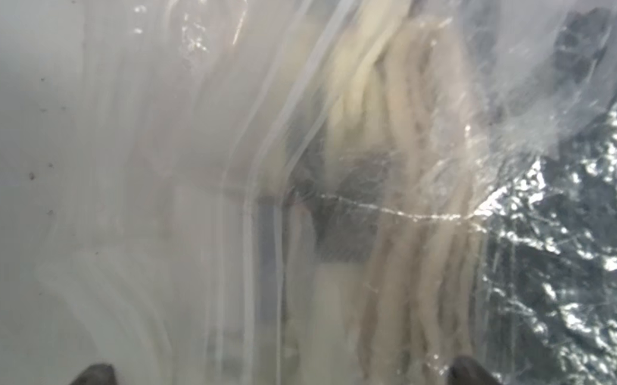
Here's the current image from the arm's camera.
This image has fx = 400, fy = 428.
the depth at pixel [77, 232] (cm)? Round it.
14 cm.
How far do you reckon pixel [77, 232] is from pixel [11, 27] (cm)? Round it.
7 cm.
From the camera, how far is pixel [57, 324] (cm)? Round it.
13 cm.
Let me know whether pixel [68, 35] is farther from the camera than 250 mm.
No.
